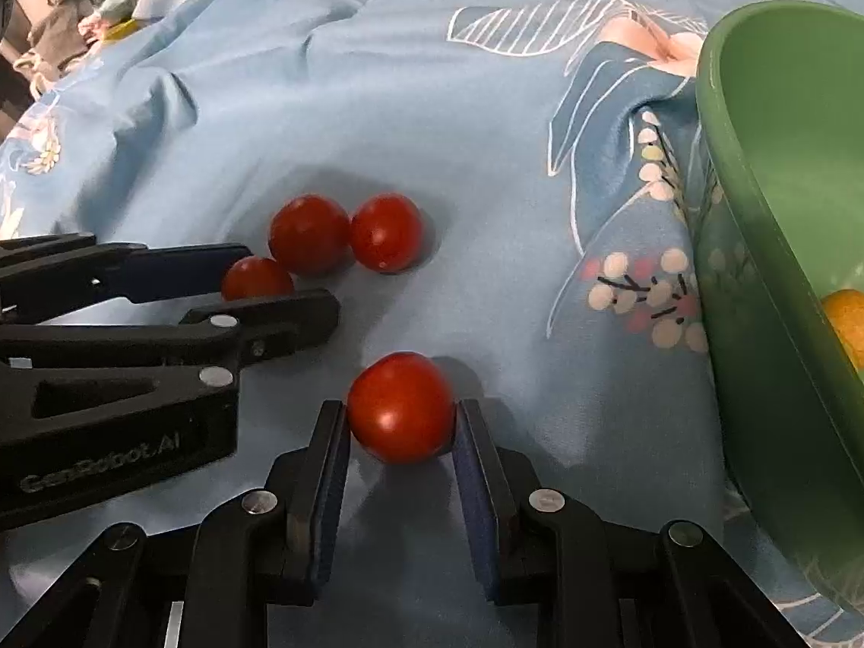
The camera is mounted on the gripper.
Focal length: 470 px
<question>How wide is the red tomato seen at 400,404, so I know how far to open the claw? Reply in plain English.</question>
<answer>From the image, the width of the red tomato seen at 400,404 is estimated at 26 millimetres.</answer>
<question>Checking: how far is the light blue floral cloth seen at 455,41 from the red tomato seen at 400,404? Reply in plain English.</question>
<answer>The light blue floral cloth seen at 455,41 and the red tomato seen at 400,404 are 195 millimetres apart.</answer>
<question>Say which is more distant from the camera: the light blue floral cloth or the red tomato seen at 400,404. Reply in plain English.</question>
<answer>In this photo, of the light blue floral cloth and the red tomato seen at 400,404, the more distant one is the light blue floral cloth.</answer>
